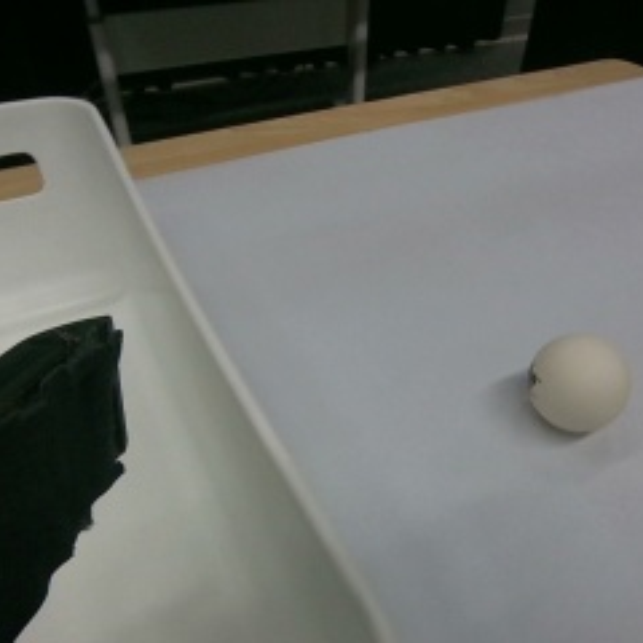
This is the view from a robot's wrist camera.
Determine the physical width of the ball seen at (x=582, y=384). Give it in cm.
4.0 cm
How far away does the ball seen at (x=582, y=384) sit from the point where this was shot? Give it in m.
0.226 m
